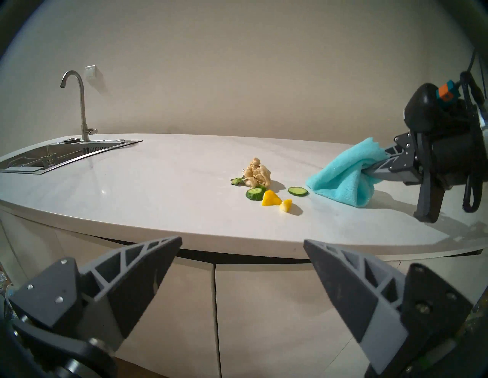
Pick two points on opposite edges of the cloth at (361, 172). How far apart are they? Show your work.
True size ~ 9.8 cm
Endpoints: (328, 198), (387, 153)
Size in pixels = sqrt((387 - 328)**2 + (198 - 153)**2) = 74 px
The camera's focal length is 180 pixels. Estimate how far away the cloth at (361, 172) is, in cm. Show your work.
Depth = focal length * true size / size in pixels = 180 * 9.8 / 74 = 23.8 cm
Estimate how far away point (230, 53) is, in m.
0.94
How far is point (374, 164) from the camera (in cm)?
23.1
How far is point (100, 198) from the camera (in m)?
0.23
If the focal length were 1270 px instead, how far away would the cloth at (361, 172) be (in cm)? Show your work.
Depth = focal length * true size / size in pixels = 1270 * 9.8 / 74 = 168.2 cm
